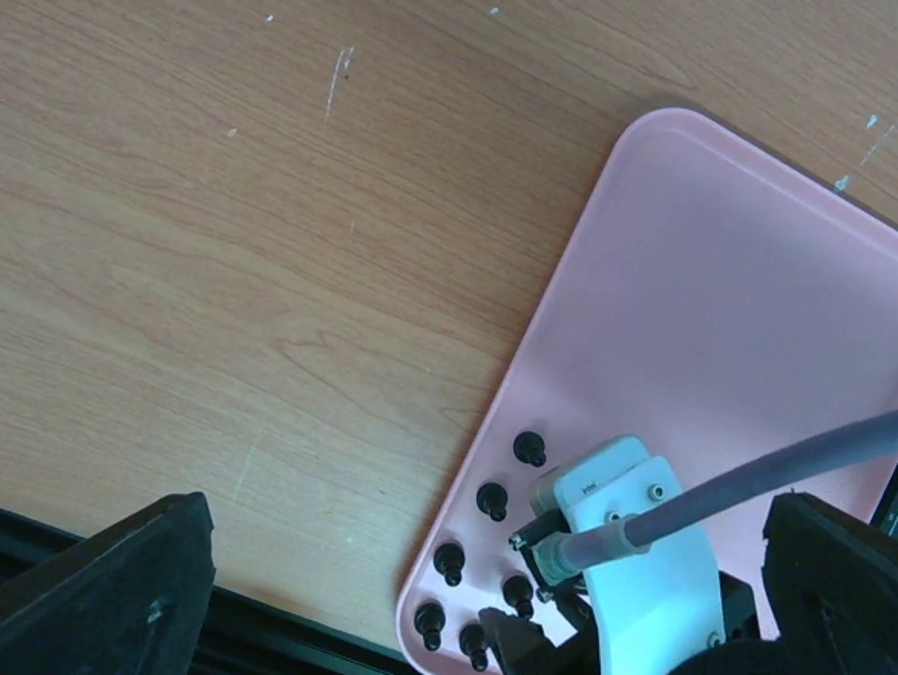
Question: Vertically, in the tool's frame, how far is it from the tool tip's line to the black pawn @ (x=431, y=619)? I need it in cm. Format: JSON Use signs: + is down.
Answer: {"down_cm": 18.8}

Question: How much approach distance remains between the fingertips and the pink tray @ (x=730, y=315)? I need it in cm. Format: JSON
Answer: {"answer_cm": 21.5}

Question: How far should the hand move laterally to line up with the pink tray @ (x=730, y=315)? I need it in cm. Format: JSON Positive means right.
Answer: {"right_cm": 12.7}

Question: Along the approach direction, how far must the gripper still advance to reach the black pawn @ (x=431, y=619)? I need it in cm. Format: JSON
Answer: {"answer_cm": 13.1}

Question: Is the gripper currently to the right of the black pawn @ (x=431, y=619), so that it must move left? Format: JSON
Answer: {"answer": true}

